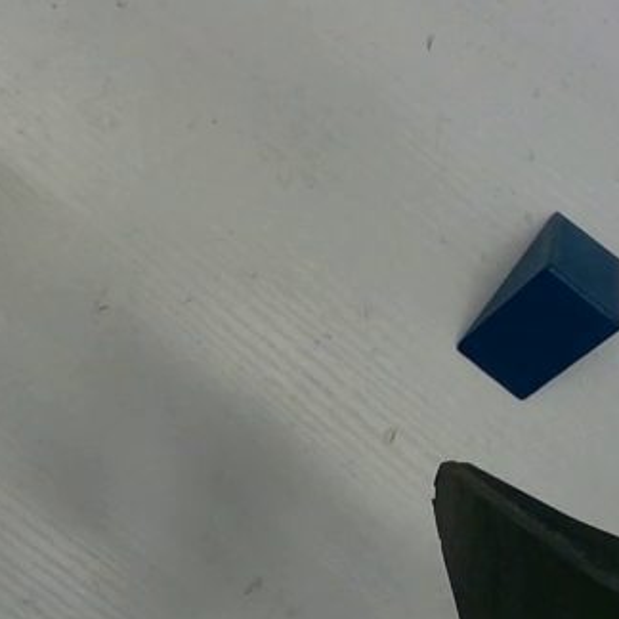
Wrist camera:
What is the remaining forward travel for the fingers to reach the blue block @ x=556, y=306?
around 7.5cm
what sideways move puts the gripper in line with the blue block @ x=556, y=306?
right by 10.0cm
